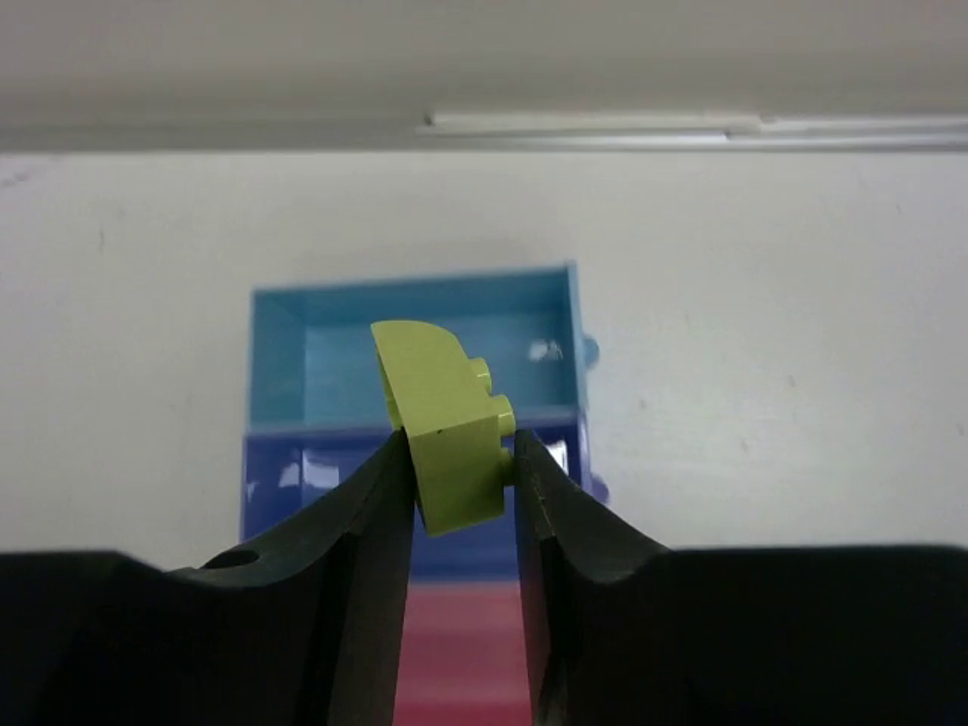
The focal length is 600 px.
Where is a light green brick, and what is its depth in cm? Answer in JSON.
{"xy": [440, 425], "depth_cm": 12.6}
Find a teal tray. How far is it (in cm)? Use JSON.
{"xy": [416, 288], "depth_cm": 31.6}
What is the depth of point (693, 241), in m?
0.36
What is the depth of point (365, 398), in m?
0.36
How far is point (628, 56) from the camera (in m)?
0.36
